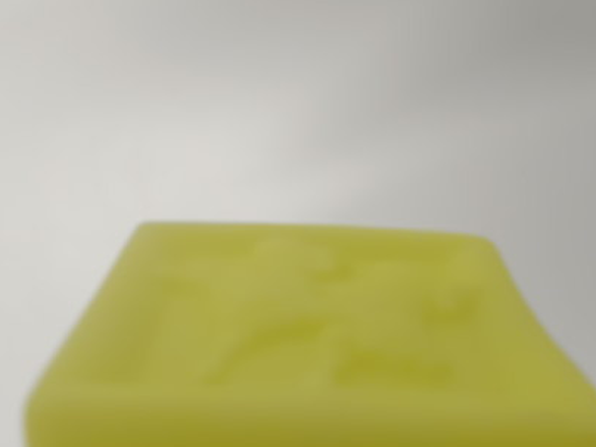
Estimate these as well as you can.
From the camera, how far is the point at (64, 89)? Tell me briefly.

The point at (64, 89) sits 272 mm from the camera.

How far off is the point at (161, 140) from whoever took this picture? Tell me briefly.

Along the camera's viewing axis, the point at (161, 140) is 277 mm out.

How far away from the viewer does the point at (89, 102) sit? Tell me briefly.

From the viewpoint of this photo, the point at (89, 102) is 273 mm away.

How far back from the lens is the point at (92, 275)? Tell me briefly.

The point at (92, 275) sits 293 mm from the camera.

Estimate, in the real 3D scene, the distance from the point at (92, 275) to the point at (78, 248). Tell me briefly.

A string stretched from the point at (92, 275) to the point at (78, 248) would measure 12 mm.

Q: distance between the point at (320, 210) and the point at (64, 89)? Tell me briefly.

Straight-line distance, the point at (320, 210) to the point at (64, 89): 103 mm.

